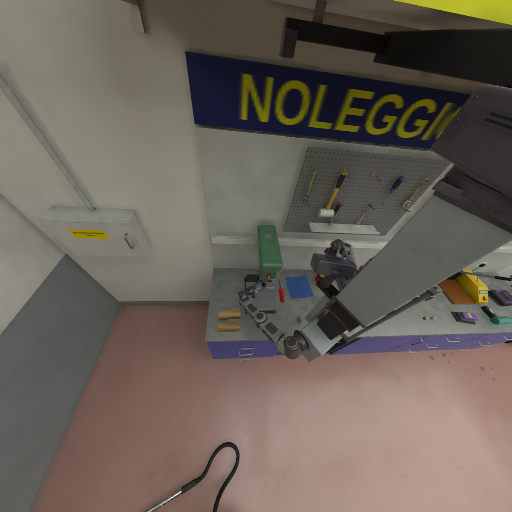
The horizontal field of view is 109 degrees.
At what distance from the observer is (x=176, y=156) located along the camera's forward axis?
101.5 centimetres

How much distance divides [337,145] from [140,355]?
2680mm

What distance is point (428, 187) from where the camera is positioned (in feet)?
3.95

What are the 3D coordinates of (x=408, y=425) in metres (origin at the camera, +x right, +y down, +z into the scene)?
(1.601, 1.780, 1.888)

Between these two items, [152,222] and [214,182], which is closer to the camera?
[214,182]

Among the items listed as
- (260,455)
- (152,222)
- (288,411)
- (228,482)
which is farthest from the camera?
(288,411)

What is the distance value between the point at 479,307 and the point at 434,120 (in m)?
2.06

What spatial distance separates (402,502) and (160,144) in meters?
3.31

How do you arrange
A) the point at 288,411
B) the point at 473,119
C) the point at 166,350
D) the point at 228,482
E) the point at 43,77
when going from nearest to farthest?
the point at 473,119, the point at 43,77, the point at 228,482, the point at 288,411, the point at 166,350

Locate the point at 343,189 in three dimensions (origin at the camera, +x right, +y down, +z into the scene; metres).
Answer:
(0.574, -0.436, 1.180)

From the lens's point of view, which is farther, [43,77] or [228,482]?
[228,482]

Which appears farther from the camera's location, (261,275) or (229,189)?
(261,275)

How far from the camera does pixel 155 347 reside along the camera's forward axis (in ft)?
6.89

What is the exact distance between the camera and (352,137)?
3.187 ft

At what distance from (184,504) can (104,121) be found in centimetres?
269.4

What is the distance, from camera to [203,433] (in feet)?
5.55

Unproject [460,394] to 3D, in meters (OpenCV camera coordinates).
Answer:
(2.412, 1.633, 2.120)

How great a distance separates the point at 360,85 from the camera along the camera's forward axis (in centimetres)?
81.1

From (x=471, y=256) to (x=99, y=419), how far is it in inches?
109.29

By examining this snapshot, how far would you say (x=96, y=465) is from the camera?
1.51m

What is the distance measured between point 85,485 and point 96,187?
7.593ft

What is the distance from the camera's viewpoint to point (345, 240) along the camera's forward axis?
5.222 feet

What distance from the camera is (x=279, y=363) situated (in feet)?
6.98
